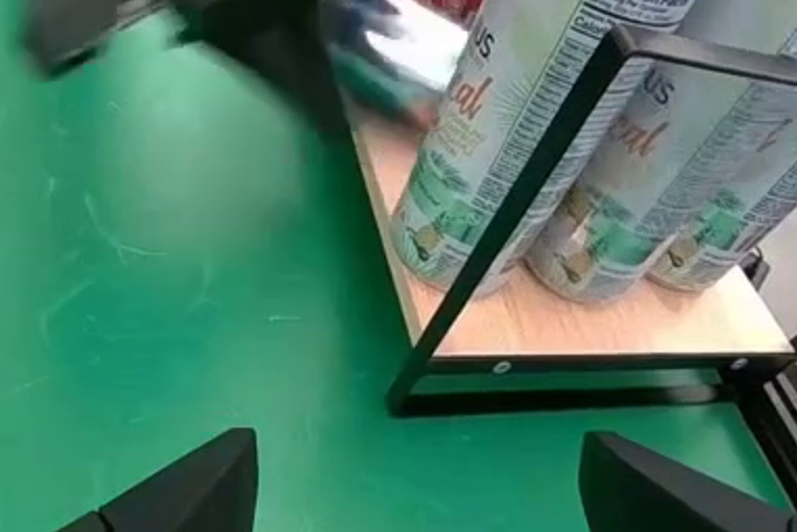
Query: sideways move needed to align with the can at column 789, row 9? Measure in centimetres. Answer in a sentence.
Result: To line the gripper up with the can at column 789, row 9, it needs to move 11.3 cm right.
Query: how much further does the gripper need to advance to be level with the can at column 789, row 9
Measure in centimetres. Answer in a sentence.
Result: In the pointing direction, the distance still to close between the jaws and the can at column 789, row 9 is 11.8 cm.
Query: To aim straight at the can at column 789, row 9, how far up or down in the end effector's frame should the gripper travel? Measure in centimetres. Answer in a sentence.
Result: According to the wrist camera, the can at column 789, row 9 sits relative to the claw's center line at 7.8 cm up.
